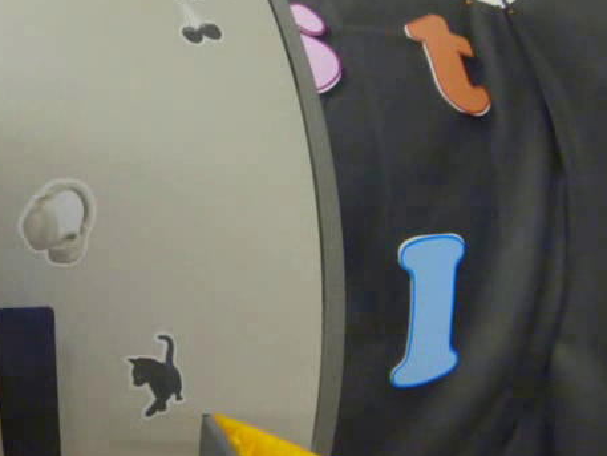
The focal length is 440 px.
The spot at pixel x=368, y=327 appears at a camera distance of 773 mm.
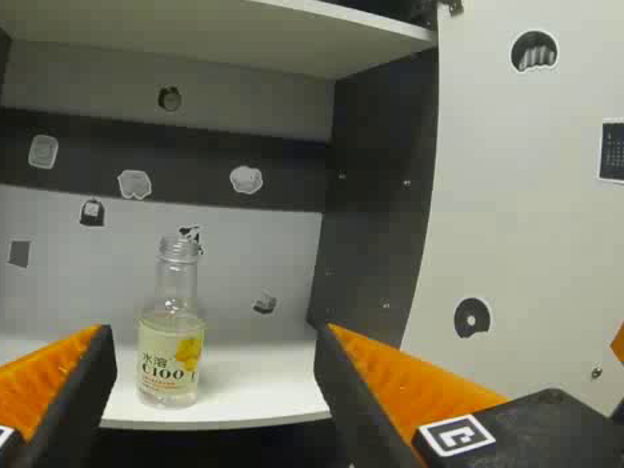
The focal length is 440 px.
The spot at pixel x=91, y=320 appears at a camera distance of 520 mm.
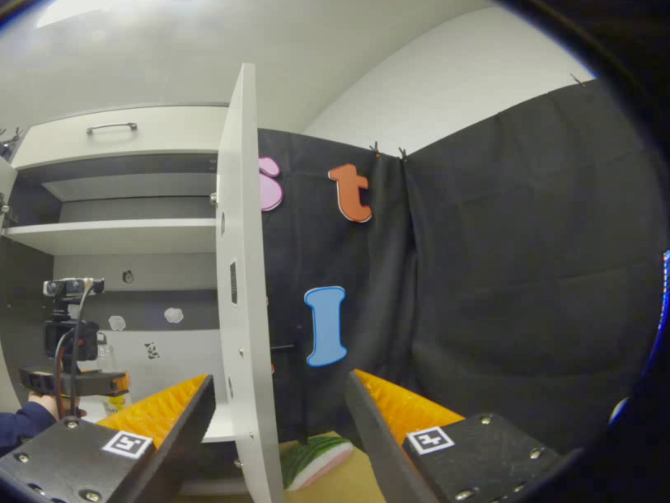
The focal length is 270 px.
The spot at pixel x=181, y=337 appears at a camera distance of 573 mm.
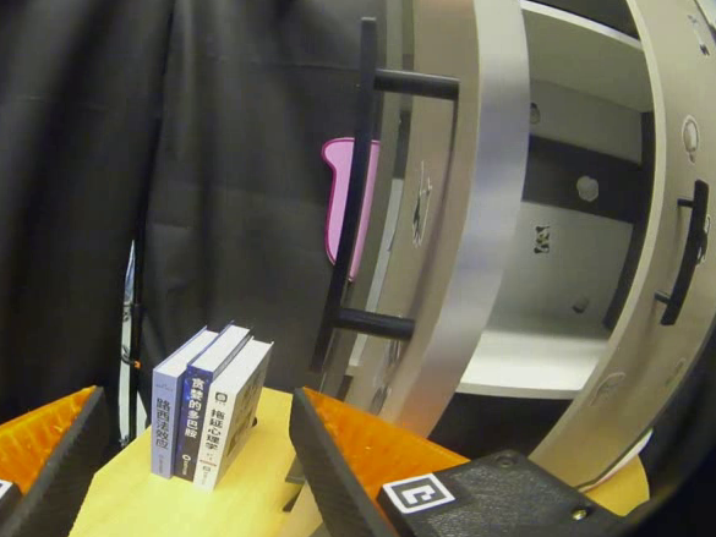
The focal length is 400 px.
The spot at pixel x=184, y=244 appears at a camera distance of 633 mm.
